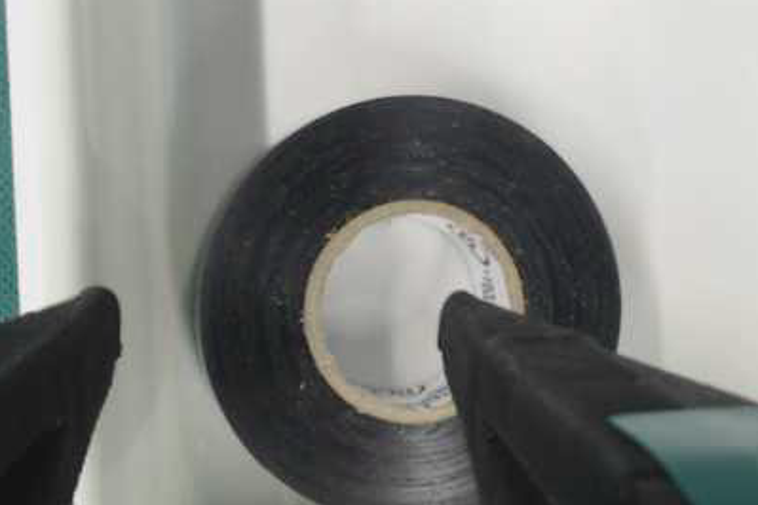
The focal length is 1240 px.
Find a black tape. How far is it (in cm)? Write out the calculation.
Location: (411, 141)
Edge pixels: (258, 463), (534, 135)
Apparent size = √((534 - 258)² + (463 - 135)²) = 429 px
True size ≈ 7.1 cm
Distance = focal length × true size / apparent size = 1240 × 7.1 / 429 = 20.5 cm
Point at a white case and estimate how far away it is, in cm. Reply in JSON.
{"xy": [660, 0], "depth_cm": 22.9}
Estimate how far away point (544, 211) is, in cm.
20.7
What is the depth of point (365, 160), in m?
0.202
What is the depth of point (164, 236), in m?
0.214
